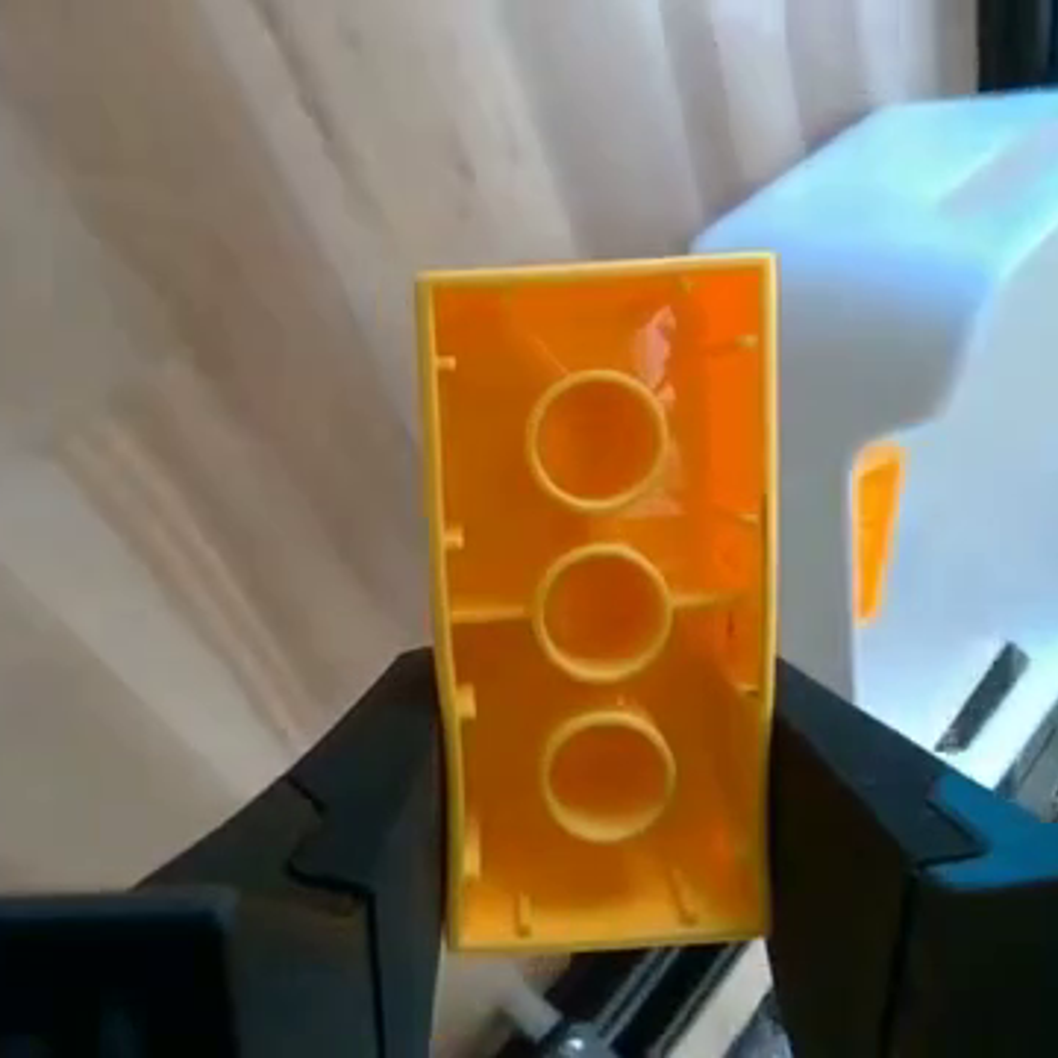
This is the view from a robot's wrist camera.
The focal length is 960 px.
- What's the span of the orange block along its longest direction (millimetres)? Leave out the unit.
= 64
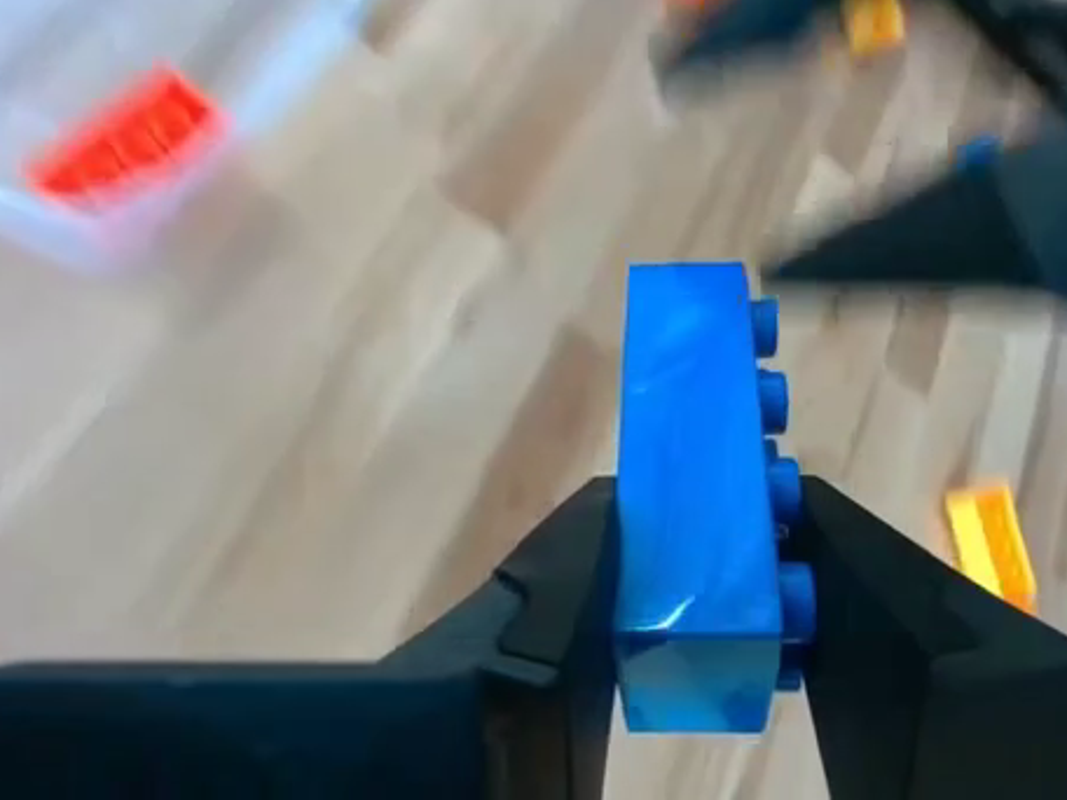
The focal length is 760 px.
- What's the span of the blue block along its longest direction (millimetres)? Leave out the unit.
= 70
